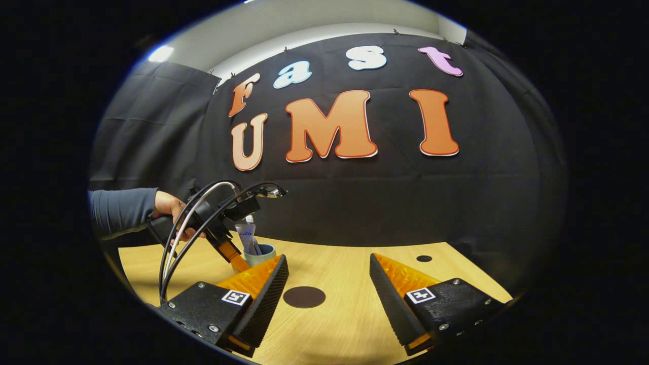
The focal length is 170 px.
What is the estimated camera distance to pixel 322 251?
0.547m

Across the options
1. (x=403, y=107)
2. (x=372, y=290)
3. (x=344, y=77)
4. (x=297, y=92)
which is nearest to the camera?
(x=372, y=290)

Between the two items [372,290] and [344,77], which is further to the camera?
[344,77]

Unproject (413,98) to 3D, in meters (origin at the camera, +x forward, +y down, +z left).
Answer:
(0.433, -0.353, -0.305)

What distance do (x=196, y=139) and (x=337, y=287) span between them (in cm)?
119.9

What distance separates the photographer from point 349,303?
23.6 centimetres

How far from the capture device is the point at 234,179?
77.4 centimetres

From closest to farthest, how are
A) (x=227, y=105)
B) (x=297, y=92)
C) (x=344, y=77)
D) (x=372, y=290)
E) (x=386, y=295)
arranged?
(x=386, y=295) → (x=372, y=290) → (x=344, y=77) → (x=297, y=92) → (x=227, y=105)

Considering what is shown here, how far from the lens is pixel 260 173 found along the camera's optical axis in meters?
0.696

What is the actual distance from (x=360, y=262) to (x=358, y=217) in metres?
0.186

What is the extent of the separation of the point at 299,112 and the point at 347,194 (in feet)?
1.357

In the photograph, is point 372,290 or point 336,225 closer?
point 372,290

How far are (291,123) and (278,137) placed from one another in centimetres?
8.6

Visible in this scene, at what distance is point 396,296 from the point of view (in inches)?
2.77

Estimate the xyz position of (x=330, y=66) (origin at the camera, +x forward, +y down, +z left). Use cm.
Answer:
(53.1, -60.9, -1.7)

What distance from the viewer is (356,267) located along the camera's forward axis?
0.406 meters

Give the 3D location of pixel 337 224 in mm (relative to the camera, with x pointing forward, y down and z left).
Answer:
(595, 162, -41)

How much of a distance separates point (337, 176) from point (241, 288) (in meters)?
0.513

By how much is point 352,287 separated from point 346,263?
133 mm

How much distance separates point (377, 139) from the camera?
0.496m

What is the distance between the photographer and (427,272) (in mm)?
301

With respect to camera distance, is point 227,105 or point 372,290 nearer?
point 372,290

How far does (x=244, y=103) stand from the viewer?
2.370 ft
